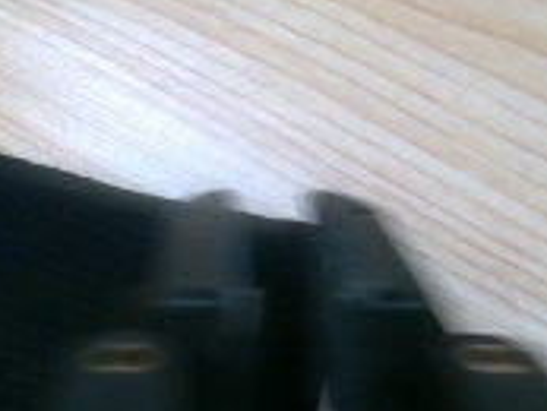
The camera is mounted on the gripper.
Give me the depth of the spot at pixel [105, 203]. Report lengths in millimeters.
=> Estimated at 149 millimeters.
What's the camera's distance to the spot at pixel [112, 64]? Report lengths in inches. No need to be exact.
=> Somewhere near 7 inches.
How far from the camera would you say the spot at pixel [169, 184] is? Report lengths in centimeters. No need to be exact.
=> That's 16 centimeters.
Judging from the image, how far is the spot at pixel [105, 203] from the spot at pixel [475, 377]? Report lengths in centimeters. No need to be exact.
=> Somewhere around 10 centimeters.
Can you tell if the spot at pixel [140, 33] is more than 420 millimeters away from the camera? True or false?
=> false
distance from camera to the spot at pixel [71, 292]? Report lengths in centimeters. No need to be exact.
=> Somewhere near 13 centimeters.
